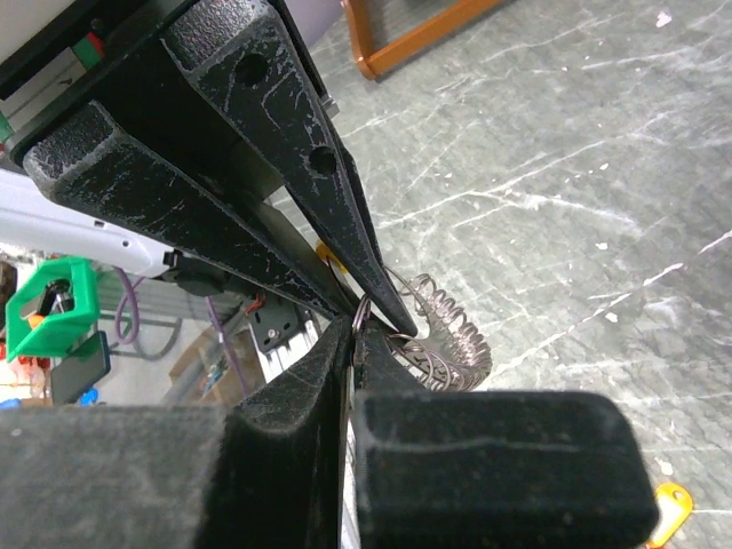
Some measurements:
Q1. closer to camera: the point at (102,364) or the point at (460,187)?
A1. Going with the point at (460,187).

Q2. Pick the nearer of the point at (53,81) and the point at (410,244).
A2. The point at (53,81), it seems.

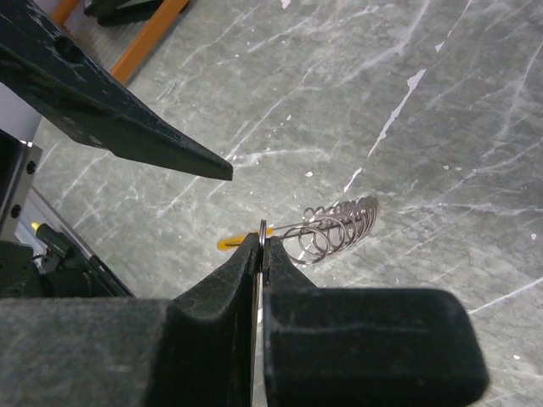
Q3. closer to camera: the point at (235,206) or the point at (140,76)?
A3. Going with the point at (235,206).

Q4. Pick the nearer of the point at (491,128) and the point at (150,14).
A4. The point at (491,128), it seems.

